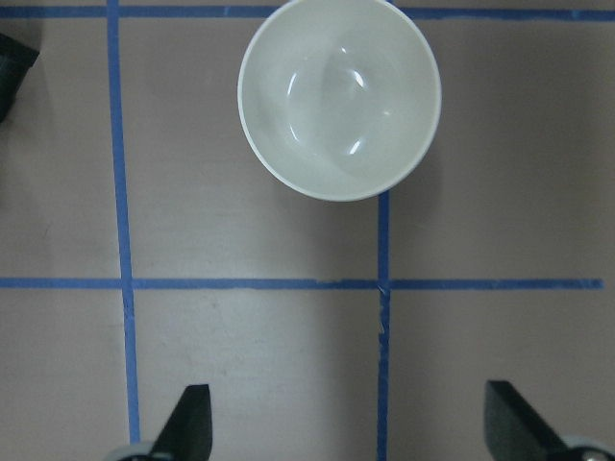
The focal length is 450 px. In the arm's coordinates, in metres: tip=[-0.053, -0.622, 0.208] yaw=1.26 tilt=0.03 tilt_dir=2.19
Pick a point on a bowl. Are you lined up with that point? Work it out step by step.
Bowl: pixel (340, 93)
Going straight down, the gripper lands at: (320, 269)
Gap right in the picture ≈ 0.020 m
Gap up in the picture ≈ 0.159 m
Picture right, in the arm's axes = (cos(yaw), sin(yaw)) = (cos(1.26), sin(1.26)) = (0.306, 0.952)
Picture up, in the arm's axes = (-sin(yaw), cos(yaw)) = (-0.952, 0.306)
Move = gap right × picture right + gap up × picture up = 0.020 × (0.306, 0.952) + 0.159 × (-0.952, 0.306) = (-0.145, 0.068) m
Target = tip + move = (-0.053, -0.622) + (-0.145, 0.068) = (-0.198, -0.554) m
Length of the move = √((-0.145)² + 0.068²) = 0.160 m
Lined up (within 0.02 m)? 0.160 ≥ 0.02, so no
